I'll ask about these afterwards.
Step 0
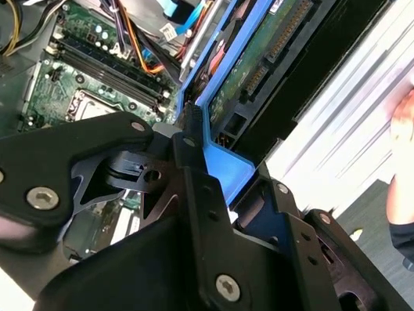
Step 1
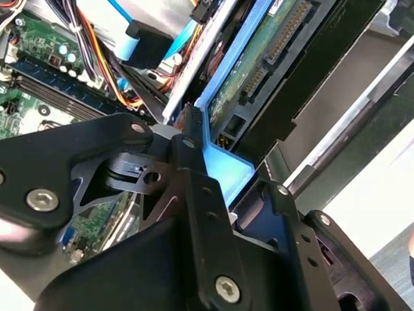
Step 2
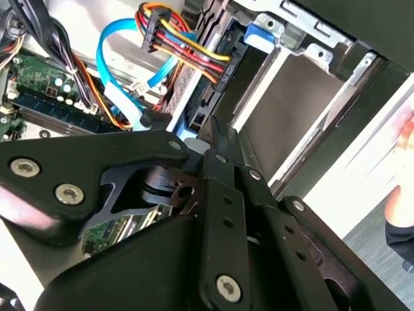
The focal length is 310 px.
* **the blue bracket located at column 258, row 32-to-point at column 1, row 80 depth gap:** 143 mm
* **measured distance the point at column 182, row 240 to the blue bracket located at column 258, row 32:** 132 mm
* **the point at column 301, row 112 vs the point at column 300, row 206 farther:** the point at column 301, row 112
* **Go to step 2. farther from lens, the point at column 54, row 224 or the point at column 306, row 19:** the point at column 306, row 19
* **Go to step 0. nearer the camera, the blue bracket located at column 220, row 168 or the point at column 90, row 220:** the blue bracket located at column 220, row 168
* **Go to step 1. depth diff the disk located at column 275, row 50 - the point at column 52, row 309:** 78 mm
